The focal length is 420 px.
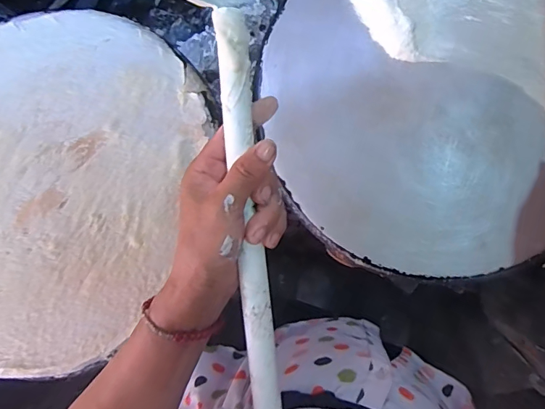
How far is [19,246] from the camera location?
0.474m

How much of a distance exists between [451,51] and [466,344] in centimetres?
93.4

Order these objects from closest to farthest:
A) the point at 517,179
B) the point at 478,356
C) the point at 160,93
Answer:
the point at 517,179 < the point at 160,93 < the point at 478,356

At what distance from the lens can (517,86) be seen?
400 millimetres

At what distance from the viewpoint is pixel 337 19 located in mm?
437

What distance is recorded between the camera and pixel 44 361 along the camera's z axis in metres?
0.480

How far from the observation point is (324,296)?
1155 mm

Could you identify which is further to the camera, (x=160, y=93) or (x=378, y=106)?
(x=160, y=93)

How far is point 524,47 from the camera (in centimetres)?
40.2

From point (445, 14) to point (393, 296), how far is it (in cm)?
86.7

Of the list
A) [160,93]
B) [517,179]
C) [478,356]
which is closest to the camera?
[517,179]

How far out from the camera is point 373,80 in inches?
16.49

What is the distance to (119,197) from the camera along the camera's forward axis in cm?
46.1

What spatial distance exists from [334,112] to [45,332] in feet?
1.201

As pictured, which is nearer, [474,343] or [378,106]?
[378,106]

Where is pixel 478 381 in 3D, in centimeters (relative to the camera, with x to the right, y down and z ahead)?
(53.9, 45.0, 108.4)

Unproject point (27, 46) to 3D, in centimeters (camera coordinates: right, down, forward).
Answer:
(-26.7, -17.8, 49.7)

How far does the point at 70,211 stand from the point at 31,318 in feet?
0.374

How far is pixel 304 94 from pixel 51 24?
0.301m

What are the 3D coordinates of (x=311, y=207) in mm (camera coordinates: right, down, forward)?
(44, 1, 439)

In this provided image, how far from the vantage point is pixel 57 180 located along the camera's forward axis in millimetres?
466

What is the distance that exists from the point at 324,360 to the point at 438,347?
850 mm

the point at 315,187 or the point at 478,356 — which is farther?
the point at 478,356
